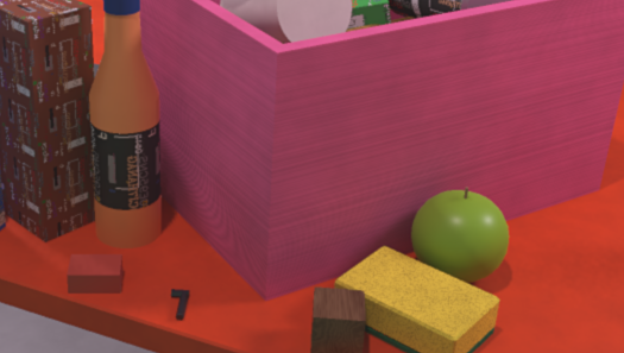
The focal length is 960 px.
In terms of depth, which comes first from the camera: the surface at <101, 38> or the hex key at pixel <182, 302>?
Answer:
Between the surface at <101, 38> and the hex key at pixel <182, 302>, the one closer to the camera is the hex key at pixel <182, 302>.
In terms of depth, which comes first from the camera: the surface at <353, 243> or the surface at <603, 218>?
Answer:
Between the surface at <353, 243> and the surface at <603, 218>, the one closer to the camera is the surface at <353, 243>.
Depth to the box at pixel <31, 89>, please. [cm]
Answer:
Along the camera's viewing axis, the box at pixel <31, 89> is 77.8cm out.
